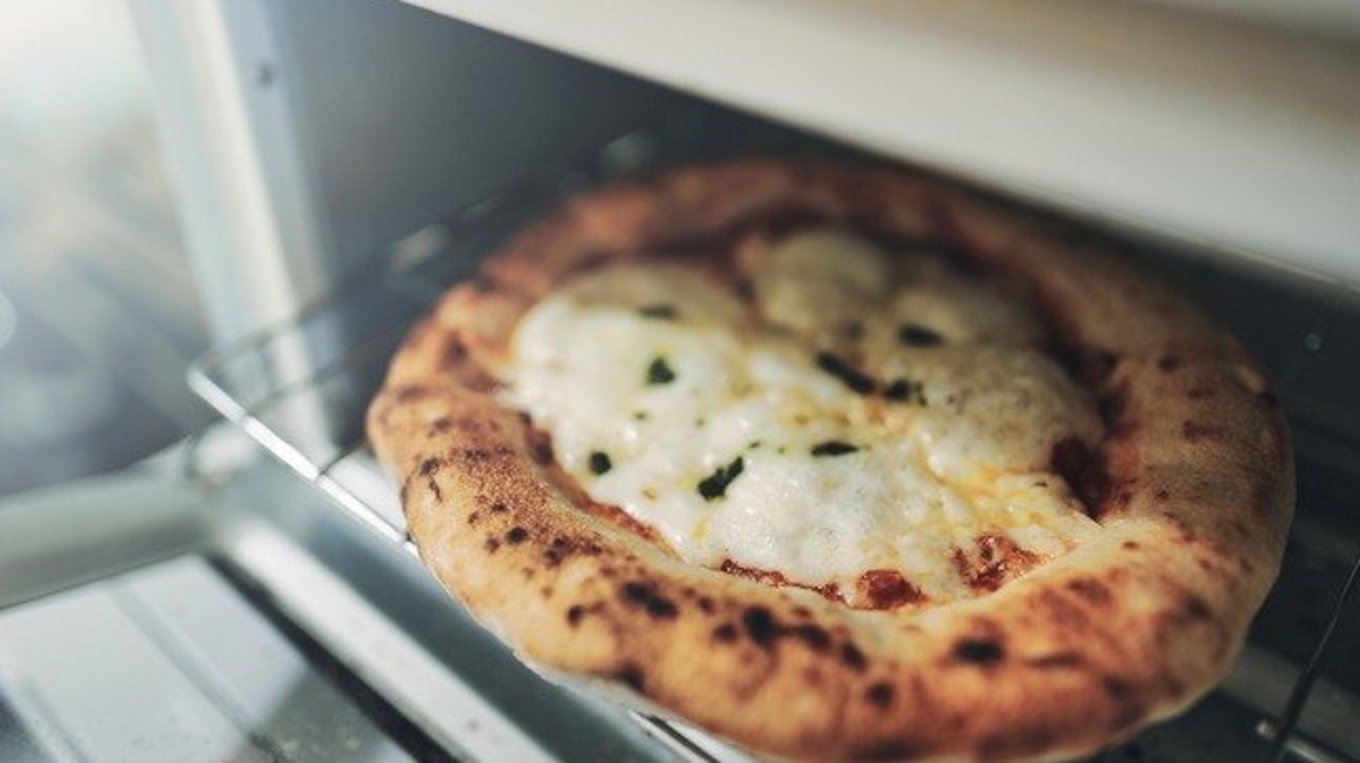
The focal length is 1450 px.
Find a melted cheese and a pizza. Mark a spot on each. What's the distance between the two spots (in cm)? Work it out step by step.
Melted cheese: at (808, 413), depth ≈ 38.8 cm
Pizza: at (841, 469), depth ≈ 36.7 cm
Offset in the image plane ≈ 1.6 cm
Depth offset = 38.8 - 36.7 = 2.1 cm
Straight-line distance = sqrt(offset in the image plane^2 + depth offset^2) = sqrt(1.6^2 + 2.1^2) = 2.6 cm
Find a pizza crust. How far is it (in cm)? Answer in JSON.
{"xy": [804, 642], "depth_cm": 31.1}
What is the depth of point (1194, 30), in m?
0.237
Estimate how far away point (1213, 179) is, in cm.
24.2
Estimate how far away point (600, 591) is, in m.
0.324
